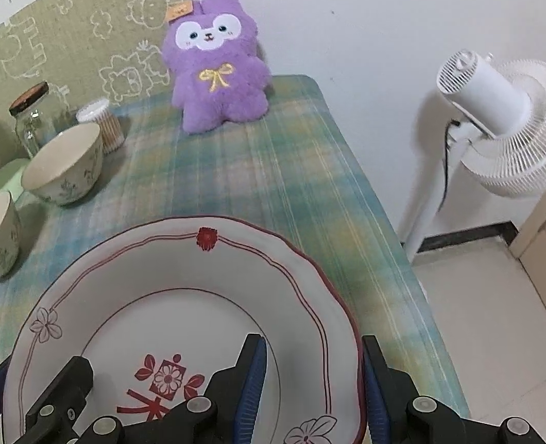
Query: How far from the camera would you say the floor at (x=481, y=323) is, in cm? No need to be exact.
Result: The camera is 88 centimeters from the floor at (x=481, y=323).
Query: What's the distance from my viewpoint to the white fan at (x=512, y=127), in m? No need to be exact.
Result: Estimated at 0.41 meters.
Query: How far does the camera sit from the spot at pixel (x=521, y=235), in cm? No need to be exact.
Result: I'd say 97 centimeters.
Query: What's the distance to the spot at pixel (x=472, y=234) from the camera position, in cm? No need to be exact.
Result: Close to 106 centimeters.
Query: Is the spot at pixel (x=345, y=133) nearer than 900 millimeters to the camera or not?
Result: yes
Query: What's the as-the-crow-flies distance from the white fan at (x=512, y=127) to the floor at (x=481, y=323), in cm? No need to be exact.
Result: I'd say 77 centimeters.
